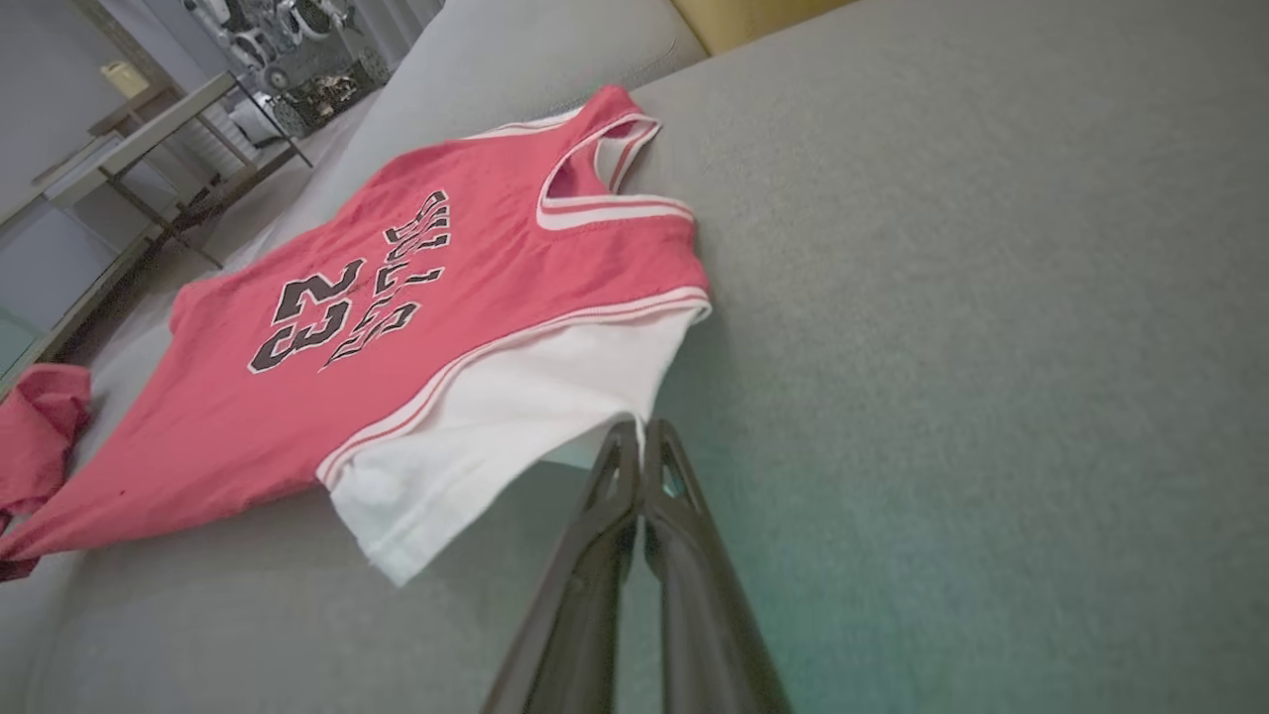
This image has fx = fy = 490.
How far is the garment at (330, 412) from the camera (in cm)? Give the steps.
Actual span ≈ 32.9 cm
Opposite edges: (122, 539), (676, 201)
Span in the image = √((676 - 122)² + (539 - 201)²) = 649 px
Distance from the camera = focal length × actual span / span in the image = 490 × 32.9 / 649 = 24.8 cm
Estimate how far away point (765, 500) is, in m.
0.16
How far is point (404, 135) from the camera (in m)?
0.63
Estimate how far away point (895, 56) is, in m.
0.28
